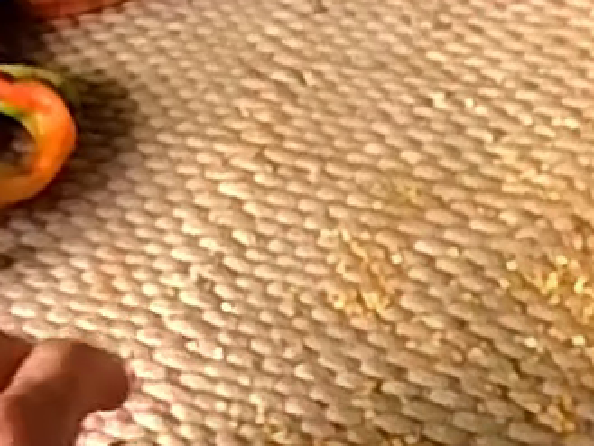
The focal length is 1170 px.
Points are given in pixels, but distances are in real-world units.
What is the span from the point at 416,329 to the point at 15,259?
0.17 meters

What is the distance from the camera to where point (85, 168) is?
0.51 m

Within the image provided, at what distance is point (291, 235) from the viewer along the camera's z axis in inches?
18.87

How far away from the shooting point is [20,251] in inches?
18.78

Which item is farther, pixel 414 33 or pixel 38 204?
pixel 414 33

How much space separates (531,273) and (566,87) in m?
0.12

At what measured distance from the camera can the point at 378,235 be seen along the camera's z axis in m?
0.48

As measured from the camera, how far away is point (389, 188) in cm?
50.0

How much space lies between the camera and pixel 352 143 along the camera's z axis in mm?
518

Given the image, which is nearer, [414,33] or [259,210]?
[259,210]

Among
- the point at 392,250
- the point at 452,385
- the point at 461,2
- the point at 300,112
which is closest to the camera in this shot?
the point at 452,385

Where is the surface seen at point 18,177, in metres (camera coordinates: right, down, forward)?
(-0.113, -0.018, 0.470)

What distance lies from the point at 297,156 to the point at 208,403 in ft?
0.43

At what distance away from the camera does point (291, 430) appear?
0.42m

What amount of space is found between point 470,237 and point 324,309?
0.07 meters

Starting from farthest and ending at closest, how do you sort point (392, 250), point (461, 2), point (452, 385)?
point (461, 2)
point (392, 250)
point (452, 385)

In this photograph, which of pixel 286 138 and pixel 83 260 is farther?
pixel 286 138

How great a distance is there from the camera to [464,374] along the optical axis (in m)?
0.44

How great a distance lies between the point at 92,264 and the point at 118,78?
4.58 inches

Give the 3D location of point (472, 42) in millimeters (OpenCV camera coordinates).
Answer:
(84, -87, 573)

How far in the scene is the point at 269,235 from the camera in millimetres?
478

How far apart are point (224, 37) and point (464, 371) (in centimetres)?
22.1

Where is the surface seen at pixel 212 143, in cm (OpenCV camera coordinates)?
(-3.7, -3.5, 51.7)
